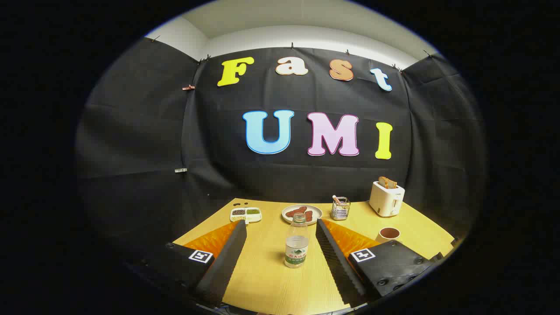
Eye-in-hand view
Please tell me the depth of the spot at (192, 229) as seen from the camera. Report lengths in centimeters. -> 44.3 centimeters.
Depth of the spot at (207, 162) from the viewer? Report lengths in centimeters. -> 88.5 centimeters.
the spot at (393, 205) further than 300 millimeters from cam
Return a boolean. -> True
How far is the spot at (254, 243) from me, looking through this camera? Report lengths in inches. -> 17.3 inches.
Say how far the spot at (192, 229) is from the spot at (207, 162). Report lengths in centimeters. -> 56.4 centimeters.
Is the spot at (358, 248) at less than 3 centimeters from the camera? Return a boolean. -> False
